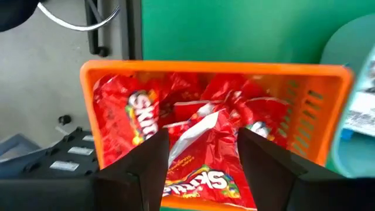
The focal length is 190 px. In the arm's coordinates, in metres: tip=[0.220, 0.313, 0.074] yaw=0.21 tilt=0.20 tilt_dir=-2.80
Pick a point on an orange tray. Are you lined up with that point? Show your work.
Orange tray: pixel (211, 69)
Going straight down, the gripper lands at: (208, 124)
Error right in the picture ≈ 0.000 m
Error up in the picture ≈ 0.037 m
Picture right, in the arm's axes = (cos(yaw), sin(yaw)) = (cos(0.21), sin(0.21)) = (0.978, 0.208)
Picture up, in the arm's axes = (-sin(yaw), cos(yaw)) = (-0.208, 0.978)
Move = error right × picture right + error up × picture up = 0.000 × (0.978, 0.208) + 0.037 × (-0.208, 0.978) = (-0.008, 0.036) m
New position = tip + move = (0.220, 0.313) + (-0.008, 0.036) = (0.212, 0.349) m
Length of the move = √((-0.008)² + 0.036²) = 0.037 m
Lined up (within 0.02 m)? 0.037 ≥ 0.02, so no
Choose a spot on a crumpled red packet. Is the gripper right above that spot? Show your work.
Crumpled red packet: pixel (202, 138)
Going straight down, the gripper lands at: (208, 124)
Error right in the picture ≈ -0.004 m
Error up in the picture ≈ -0.010 m
Picture right, in the arm's axes = (cos(yaw), sin(yaw)) = (cos(0.21), sin(0.21)) = (0.978, 0.208)
Picture up, in the arm's axes = (-sin(yaw), cos(yaw)) = (-0.208, 0.978)
Move = error right × picture right + error up × picture up = -0.004 × (0.978, 0.208) + (-0.010) × (-0.208, 0.978) = (-0.002, -0.011) m
New position = tip + move = (0.220, 0.313) + (-0.002, -0.011) = (0.218, 0.302) m
Length of the move = √((-0.002)² + (-0.011)²) = 0.011 m
Lined up (within 0.02 m)? 0.011 < 0.02, so yes
